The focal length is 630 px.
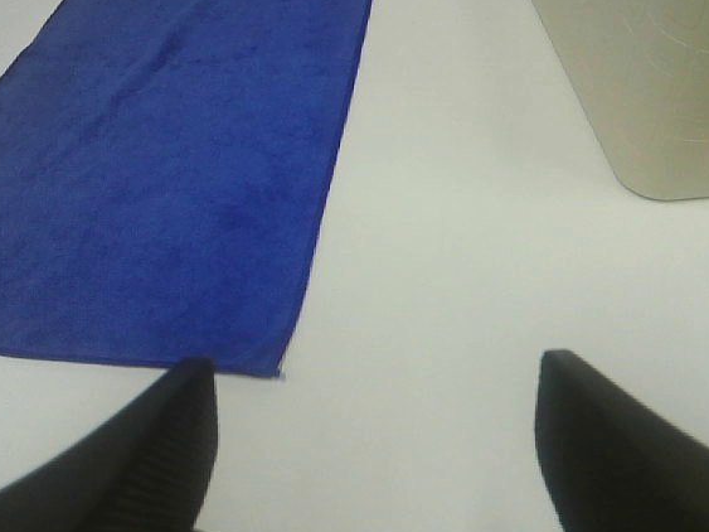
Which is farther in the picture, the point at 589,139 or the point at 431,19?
the point at 431,19

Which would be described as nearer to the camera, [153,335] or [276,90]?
[153,335]

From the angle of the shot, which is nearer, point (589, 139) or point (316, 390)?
point (316, 390)

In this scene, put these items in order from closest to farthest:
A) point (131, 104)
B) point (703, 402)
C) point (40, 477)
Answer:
point (40, 477), point (703, 402), point (131, 104)

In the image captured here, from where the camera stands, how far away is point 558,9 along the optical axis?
510 mm

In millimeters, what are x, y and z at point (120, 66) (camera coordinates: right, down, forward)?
(-207, -177, 559)

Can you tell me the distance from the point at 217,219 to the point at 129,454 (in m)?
0.383

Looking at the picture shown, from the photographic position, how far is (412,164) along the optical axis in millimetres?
477

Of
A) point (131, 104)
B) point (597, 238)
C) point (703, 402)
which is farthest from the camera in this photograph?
point (131, 104)

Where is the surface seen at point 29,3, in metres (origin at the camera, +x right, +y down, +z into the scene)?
(-0.318, -0.258, 0.621)

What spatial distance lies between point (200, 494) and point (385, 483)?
0.808ft

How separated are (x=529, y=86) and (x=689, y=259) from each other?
19.9cm

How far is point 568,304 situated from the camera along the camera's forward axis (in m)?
0.397

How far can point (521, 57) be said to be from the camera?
0.546 meters

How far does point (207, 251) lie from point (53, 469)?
14.42 inches

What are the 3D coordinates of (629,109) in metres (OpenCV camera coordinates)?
(0.179, -0.103, 0.406)

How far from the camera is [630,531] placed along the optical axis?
0.085 m

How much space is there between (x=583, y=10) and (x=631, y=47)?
0.284 ft

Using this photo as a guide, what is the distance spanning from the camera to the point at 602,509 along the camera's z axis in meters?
0.094

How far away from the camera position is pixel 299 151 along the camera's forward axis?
0.491 m

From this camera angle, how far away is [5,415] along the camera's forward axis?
37.9cm

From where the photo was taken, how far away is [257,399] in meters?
0.376

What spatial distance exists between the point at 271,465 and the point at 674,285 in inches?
10.63
